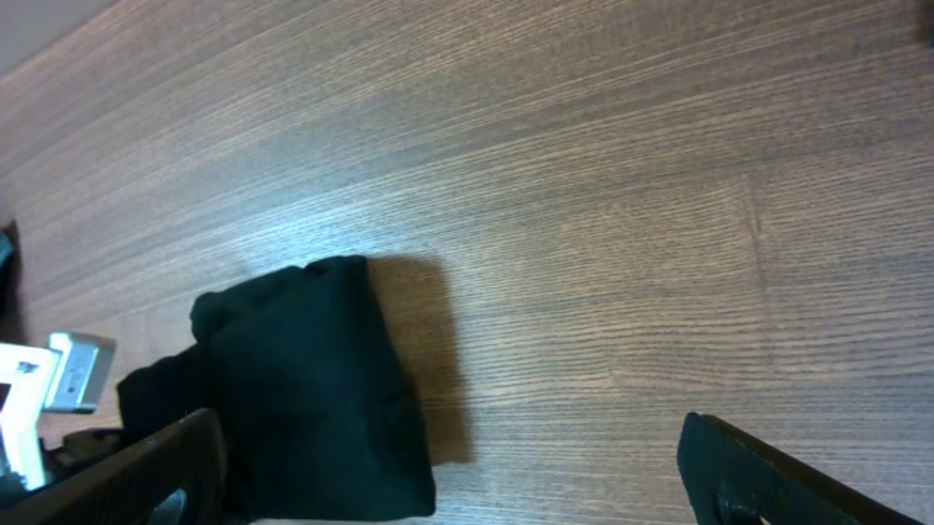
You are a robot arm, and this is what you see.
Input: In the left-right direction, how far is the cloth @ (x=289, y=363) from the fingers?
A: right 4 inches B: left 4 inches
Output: B
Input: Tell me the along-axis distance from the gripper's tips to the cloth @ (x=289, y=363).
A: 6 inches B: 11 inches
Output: A
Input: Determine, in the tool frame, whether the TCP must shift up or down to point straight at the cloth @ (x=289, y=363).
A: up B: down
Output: B
